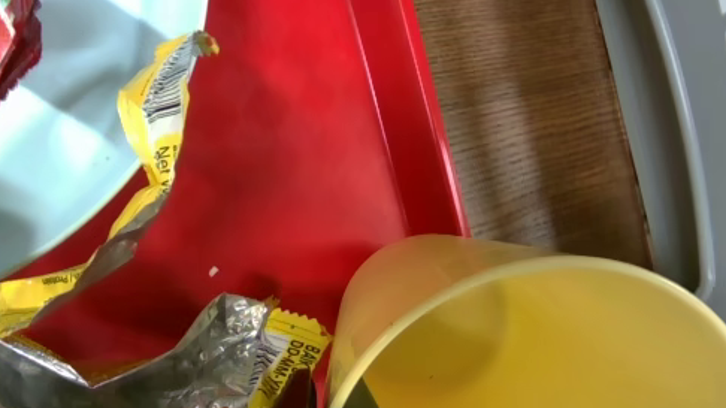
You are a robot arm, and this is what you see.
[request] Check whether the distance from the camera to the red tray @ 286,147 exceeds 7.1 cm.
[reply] Yes.
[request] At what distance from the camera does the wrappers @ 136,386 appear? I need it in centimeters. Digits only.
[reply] 10.5
